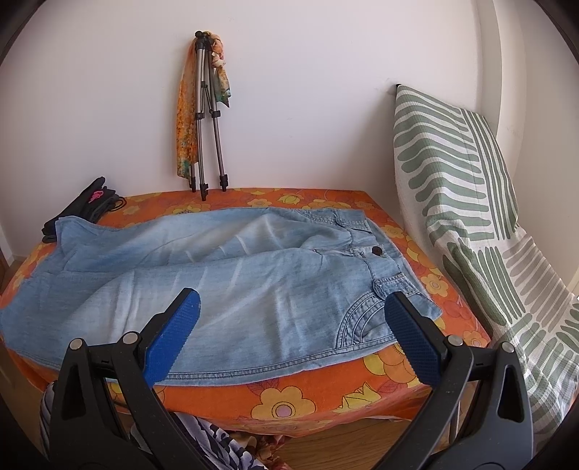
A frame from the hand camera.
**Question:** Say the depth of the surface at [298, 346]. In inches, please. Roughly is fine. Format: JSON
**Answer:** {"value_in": 10}

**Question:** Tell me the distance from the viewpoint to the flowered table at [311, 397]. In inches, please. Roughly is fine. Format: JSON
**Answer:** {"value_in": 8}

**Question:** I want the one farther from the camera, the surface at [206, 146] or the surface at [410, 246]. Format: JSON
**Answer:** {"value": "surface at [206, 146]"}

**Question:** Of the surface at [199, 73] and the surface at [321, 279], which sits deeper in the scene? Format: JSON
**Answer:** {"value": "surface at [199, 73]"}

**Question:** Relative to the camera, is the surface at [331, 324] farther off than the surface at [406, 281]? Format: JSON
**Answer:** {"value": false}

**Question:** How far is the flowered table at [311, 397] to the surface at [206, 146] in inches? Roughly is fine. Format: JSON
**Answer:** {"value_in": 27}

